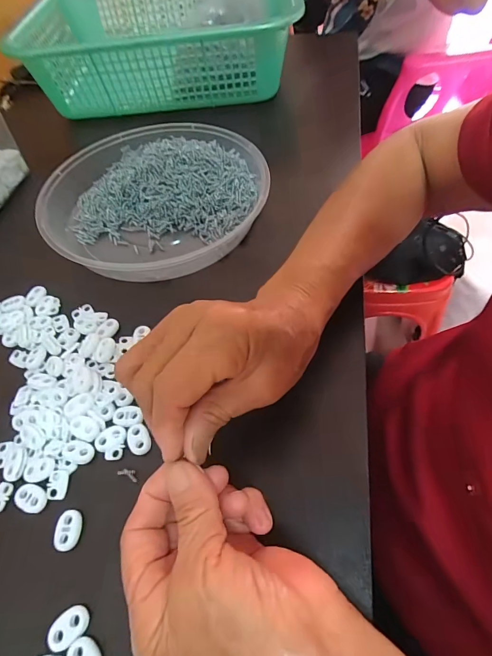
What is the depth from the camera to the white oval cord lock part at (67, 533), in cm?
22.7
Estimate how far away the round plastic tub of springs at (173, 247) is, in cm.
37.5
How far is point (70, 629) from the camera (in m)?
0.195
